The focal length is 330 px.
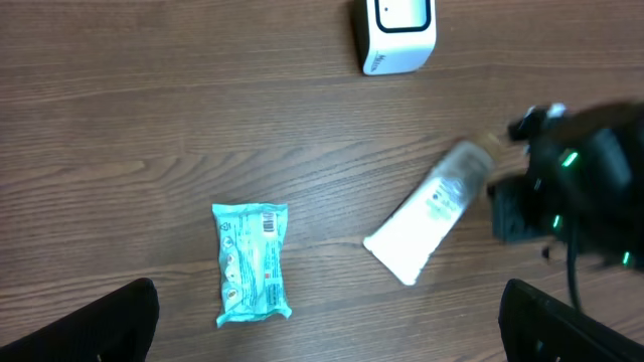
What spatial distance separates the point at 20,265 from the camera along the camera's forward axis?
13.24 inches

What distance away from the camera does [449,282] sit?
0.414 meters

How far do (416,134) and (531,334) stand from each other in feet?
1.294

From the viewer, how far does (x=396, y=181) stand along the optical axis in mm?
427

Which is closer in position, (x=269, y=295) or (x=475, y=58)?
(x=269, y=295)

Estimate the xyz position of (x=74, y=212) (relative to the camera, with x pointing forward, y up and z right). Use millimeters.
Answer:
(354, -33, -273)

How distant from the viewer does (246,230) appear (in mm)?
363

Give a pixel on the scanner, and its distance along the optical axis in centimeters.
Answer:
(395, 36), 39.1 centimeters

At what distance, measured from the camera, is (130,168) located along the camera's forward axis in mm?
372

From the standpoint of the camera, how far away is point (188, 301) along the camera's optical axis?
0.358 metres

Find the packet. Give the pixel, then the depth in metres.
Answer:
(252, 263), 0.353 metres

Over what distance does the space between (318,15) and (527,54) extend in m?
0.332

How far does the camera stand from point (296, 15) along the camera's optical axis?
1.463ft

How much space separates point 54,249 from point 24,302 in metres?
0.056

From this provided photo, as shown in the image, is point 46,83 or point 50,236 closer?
point 50,236

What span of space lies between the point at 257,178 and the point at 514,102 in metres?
0.393

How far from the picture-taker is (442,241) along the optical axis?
422mm

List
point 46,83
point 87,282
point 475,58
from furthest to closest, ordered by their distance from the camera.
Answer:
point 475,58 > point 46,83 > point 87,282

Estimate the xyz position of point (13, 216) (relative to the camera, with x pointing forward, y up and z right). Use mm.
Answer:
(343, -37, -329)
